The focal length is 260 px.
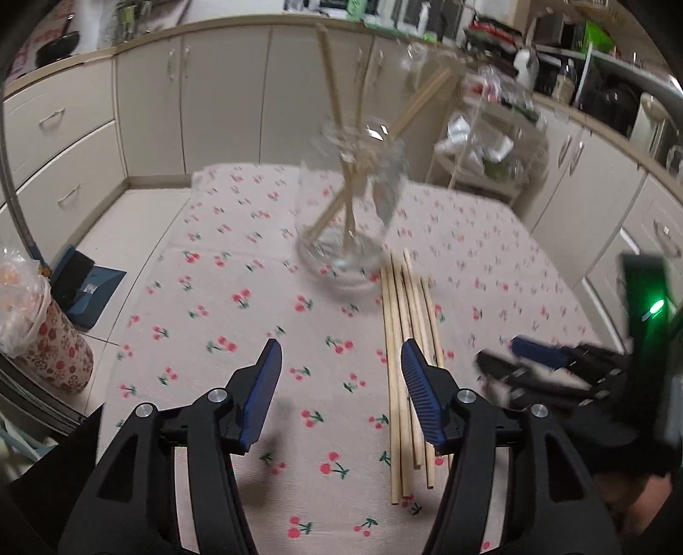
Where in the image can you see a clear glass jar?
(350, 204)

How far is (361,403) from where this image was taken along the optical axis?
0.488 feet

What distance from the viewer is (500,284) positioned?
25.6 centimetres

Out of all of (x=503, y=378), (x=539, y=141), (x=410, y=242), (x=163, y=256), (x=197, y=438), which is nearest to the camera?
(x=197, y=438)

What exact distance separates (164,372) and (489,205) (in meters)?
0.492

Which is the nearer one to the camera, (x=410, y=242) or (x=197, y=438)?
(x=197, y=438)

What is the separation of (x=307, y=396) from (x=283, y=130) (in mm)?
1034

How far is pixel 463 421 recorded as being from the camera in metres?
0.067

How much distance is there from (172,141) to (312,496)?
4.184ft

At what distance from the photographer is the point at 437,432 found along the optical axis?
2.64 inches

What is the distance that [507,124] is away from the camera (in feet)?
2.218

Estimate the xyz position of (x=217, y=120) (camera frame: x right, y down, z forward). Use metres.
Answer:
(-0.493, -0.640, 0.843)

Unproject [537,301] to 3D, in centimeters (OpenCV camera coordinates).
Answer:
(23.6, 2.7, 24.9)

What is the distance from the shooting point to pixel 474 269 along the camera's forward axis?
26.6 centimetres

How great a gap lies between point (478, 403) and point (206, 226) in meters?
0.257

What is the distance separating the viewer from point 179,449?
0.337 ft

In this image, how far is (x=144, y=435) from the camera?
0.049 metres

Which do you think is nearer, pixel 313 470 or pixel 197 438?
pixel 197 438
